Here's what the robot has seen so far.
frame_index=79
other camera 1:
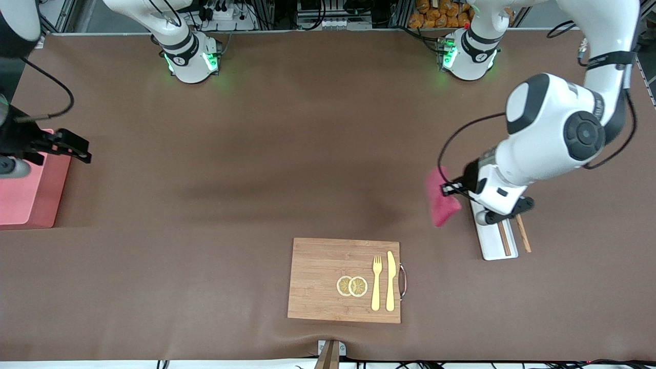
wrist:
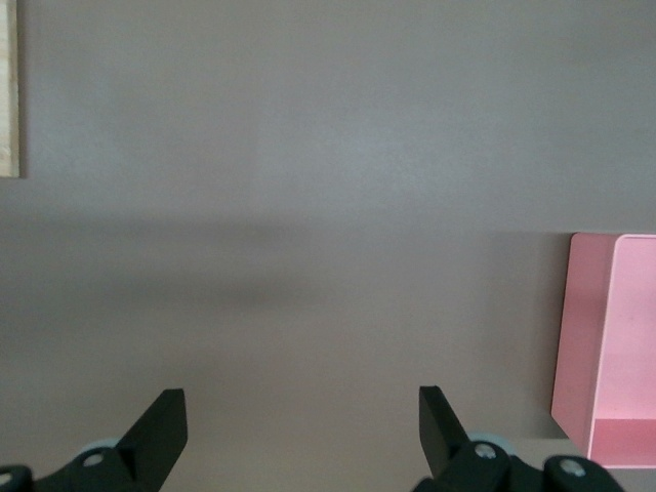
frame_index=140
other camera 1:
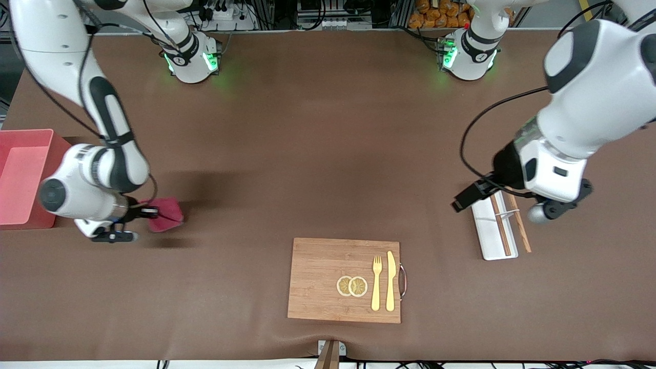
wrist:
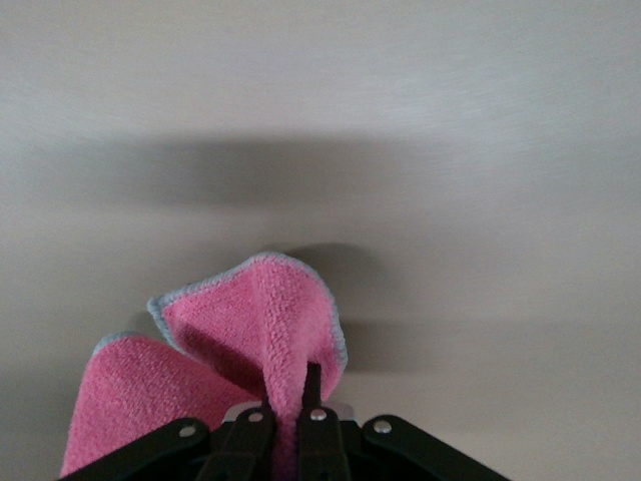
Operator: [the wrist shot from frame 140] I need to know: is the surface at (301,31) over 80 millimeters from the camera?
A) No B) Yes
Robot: B
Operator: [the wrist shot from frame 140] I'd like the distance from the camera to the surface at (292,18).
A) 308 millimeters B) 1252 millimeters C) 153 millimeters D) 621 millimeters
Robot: C
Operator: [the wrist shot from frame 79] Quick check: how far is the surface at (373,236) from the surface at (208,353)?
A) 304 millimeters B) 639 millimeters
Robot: A
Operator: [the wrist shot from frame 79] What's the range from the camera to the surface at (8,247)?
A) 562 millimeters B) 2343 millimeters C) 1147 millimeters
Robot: A
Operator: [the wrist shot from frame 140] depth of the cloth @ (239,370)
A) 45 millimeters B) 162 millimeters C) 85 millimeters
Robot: B
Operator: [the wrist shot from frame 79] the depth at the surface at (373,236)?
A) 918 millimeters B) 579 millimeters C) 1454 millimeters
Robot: B
